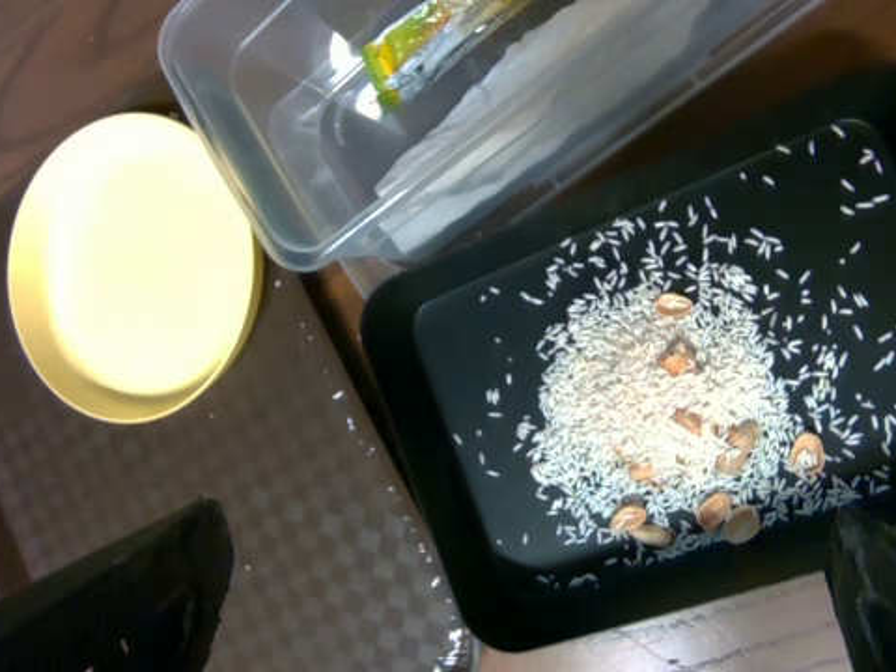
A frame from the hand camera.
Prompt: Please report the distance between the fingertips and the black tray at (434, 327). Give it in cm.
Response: 24.1

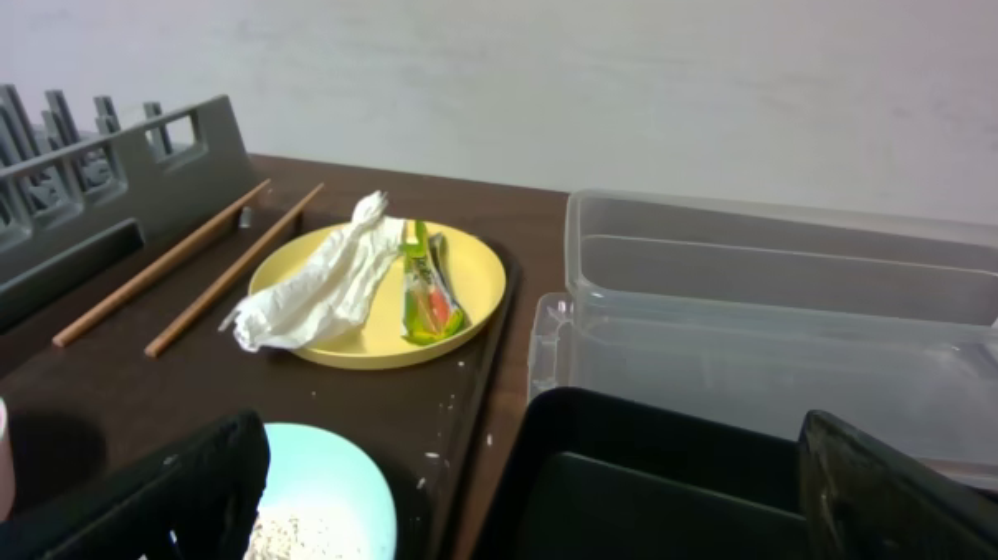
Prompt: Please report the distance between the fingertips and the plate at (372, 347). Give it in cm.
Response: 28.3

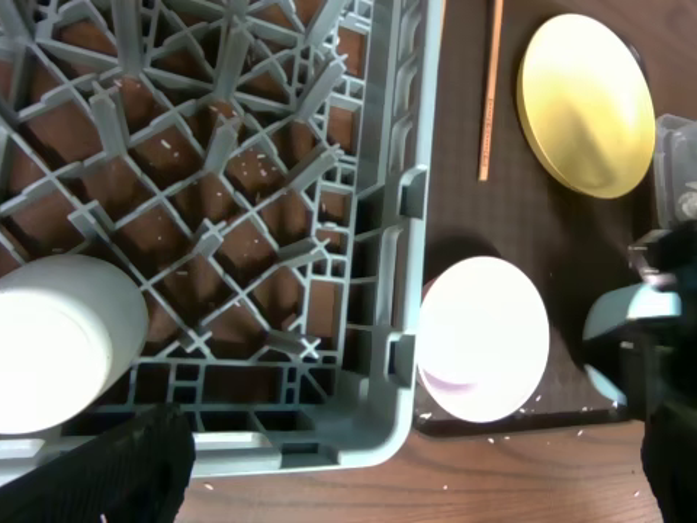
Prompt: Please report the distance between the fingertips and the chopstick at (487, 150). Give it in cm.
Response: 35.1

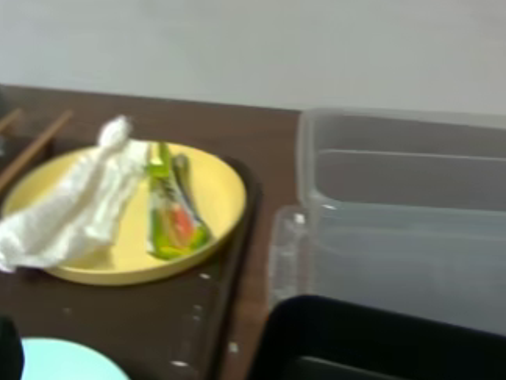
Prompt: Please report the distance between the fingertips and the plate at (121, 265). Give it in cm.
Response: 28.4

